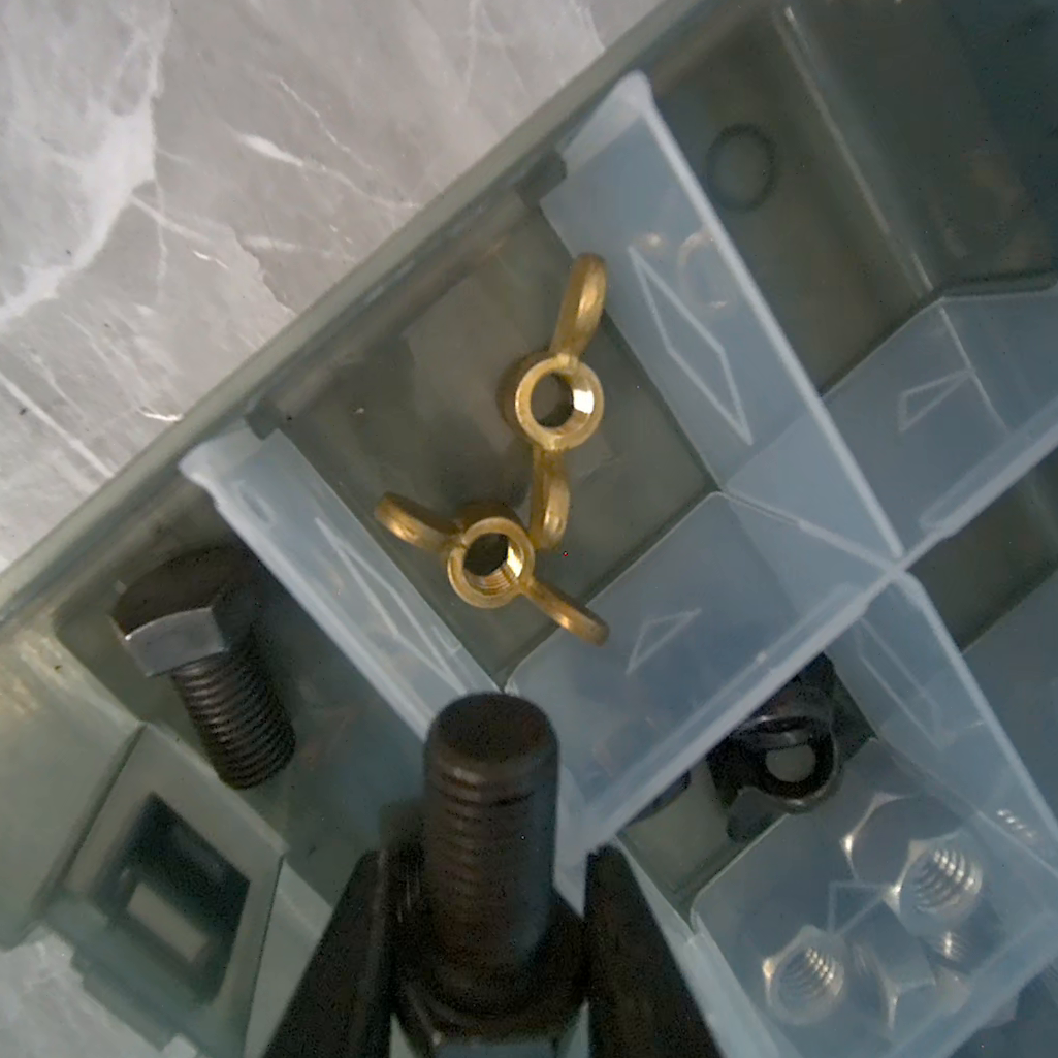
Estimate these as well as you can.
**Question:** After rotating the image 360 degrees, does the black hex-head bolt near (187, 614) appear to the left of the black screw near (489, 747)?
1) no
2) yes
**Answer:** 2

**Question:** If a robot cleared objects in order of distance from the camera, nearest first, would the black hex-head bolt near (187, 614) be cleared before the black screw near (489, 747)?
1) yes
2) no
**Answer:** 2

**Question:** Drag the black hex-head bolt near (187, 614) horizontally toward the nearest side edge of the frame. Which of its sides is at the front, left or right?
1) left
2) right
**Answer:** 1

